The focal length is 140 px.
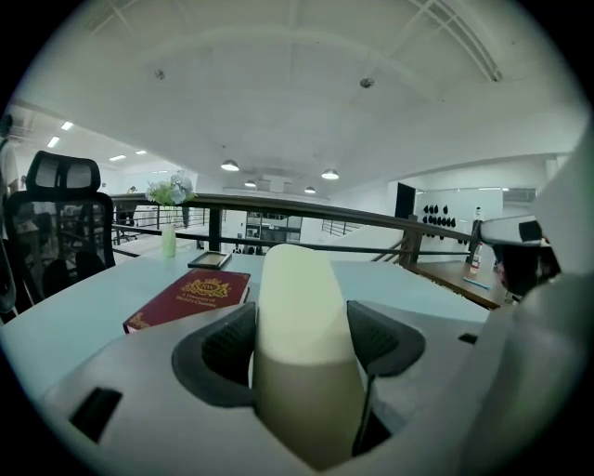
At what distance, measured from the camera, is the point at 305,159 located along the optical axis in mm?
4238

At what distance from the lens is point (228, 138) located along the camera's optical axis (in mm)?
3108

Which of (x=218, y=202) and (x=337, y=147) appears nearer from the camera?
(x=218, y=202)

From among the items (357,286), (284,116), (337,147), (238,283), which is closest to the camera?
(238,283)

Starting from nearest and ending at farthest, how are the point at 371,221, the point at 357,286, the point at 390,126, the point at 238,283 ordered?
the point at 238,283
the point at 357,286
the point at 371,221
the point at 390,126

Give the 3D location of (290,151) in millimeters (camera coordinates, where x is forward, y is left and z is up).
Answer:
(3886, 253, 2611)

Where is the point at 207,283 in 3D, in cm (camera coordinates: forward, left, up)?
(24.6, 18.5, -9.4)

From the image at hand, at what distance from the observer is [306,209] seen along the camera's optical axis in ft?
2.25

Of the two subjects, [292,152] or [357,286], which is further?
[292,152]

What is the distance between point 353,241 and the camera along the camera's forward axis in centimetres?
219.6

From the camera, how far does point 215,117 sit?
7.725ft

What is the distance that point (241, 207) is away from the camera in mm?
645

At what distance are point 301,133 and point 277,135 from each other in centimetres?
62.8

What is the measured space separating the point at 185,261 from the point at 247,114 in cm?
361.9

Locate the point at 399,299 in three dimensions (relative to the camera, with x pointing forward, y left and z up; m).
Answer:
(0.327, -0.283, -0.179)

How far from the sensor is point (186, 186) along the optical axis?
0.38 m

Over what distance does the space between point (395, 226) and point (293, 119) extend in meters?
3.35

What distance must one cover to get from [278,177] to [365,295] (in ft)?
18.31

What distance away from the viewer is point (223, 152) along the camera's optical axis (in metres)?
3.61

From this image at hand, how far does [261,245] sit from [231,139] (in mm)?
4040

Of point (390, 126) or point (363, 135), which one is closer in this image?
point (390, 126)

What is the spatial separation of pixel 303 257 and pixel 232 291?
0.20 meters

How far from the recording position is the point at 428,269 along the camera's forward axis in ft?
2.21
